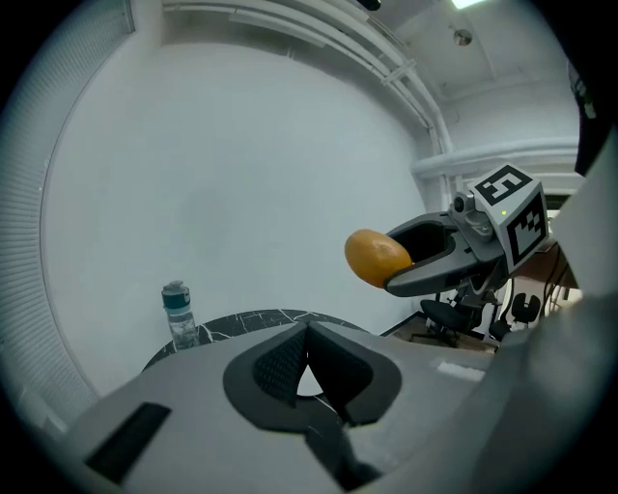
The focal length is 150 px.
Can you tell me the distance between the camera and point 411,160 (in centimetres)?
151.8

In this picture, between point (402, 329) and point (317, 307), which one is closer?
point (317, 307)

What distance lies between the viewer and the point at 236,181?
2.106 feet

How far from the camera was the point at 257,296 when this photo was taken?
71.7 centimetres

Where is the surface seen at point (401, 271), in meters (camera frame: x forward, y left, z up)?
(0.134, -0.095, -0.025)

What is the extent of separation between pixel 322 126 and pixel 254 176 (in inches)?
25.52

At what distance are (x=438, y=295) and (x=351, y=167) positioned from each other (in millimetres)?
1607

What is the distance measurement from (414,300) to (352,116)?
2.26 metres

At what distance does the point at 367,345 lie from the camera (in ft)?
0.22

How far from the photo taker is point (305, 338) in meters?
0.10

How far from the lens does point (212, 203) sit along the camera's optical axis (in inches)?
23.48

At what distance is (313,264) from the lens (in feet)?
2.87

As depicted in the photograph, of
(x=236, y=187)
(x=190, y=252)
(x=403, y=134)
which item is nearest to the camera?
(x=190, y=252)

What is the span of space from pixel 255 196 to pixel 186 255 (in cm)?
43.4

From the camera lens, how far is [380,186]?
3.872ft

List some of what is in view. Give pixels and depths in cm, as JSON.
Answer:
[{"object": "food", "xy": [378, 257], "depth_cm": 14.2}]

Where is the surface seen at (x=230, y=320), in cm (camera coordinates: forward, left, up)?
(56.5, 35.3, -33.0)

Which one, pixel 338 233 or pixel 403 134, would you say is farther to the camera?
pixel 403 134
